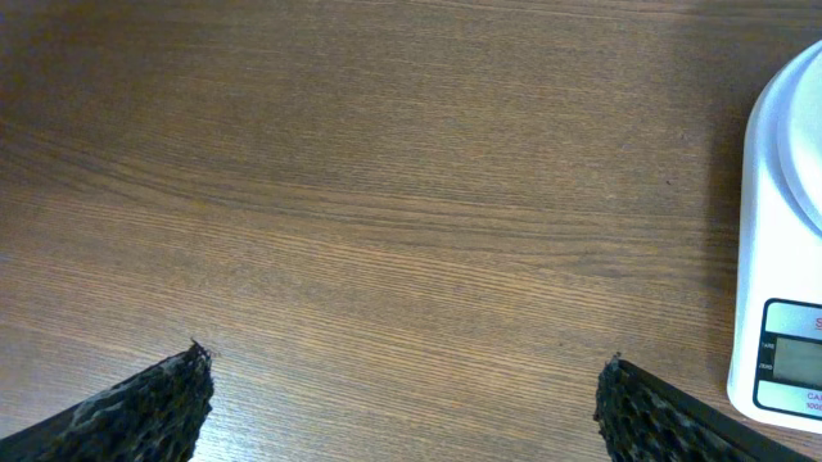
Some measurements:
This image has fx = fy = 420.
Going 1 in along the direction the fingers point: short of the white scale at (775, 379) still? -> Yes
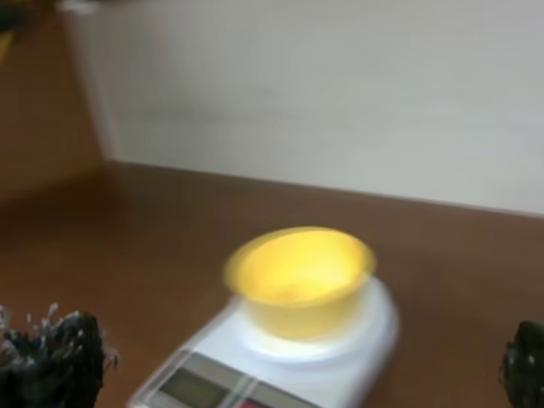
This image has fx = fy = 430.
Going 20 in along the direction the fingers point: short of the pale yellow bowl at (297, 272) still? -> No
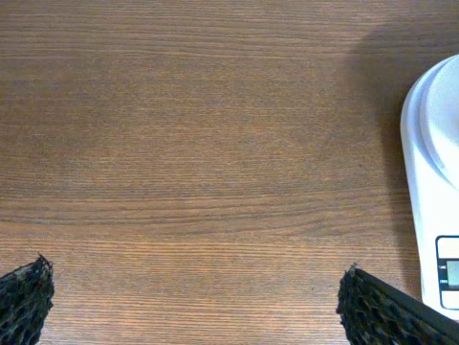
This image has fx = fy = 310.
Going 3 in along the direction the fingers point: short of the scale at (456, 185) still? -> Yes
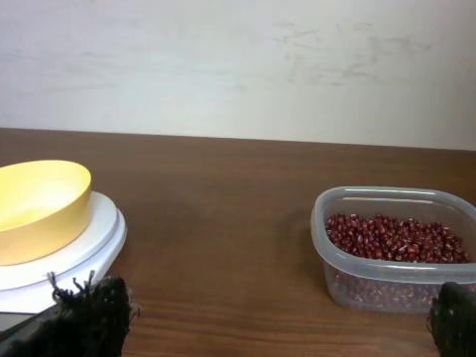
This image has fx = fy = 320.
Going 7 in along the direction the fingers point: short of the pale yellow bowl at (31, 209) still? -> Yes
